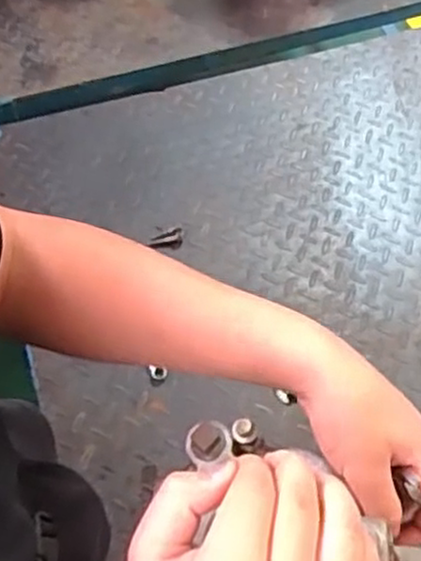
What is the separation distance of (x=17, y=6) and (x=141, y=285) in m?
0.919

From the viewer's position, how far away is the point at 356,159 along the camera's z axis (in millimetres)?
1065

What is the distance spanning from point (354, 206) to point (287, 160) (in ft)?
0.410

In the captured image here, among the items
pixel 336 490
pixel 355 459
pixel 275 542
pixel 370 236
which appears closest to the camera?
pixel 275 542

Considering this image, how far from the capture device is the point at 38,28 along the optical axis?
113.6cm

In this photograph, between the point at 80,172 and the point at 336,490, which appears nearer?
the point at 336,490

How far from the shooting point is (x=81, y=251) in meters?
0.466

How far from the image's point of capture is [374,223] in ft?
3.350

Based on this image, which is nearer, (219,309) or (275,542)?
(275,542)

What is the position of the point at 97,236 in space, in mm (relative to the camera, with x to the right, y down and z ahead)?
(-77, -32, 478)

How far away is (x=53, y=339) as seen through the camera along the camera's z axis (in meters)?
0.482

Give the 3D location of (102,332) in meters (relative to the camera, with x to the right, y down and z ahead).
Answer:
(-0.070, 0.032, 0.469)

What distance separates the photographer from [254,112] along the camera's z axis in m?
1.085

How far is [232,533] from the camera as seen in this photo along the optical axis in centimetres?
30.9

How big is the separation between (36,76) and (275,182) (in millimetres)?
430

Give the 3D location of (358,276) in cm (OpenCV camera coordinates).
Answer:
(20.8, -0.8, 97.6)

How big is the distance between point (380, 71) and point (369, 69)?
0.060 ft

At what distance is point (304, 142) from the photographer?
1.070 m

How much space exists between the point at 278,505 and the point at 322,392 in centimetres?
13.5

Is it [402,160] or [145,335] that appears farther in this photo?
[402,160]

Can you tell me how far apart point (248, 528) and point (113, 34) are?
991 mm

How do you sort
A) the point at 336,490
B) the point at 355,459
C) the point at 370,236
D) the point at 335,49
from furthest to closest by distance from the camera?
the point at 335,49 > the point at 370,236 > the point at 355,459 > the point at 336,490

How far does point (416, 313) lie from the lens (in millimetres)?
958
